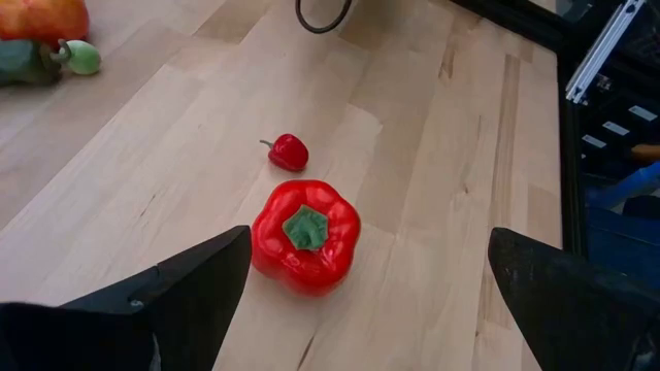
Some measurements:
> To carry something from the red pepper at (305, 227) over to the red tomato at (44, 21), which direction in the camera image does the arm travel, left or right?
left
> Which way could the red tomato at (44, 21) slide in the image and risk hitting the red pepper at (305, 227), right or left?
right
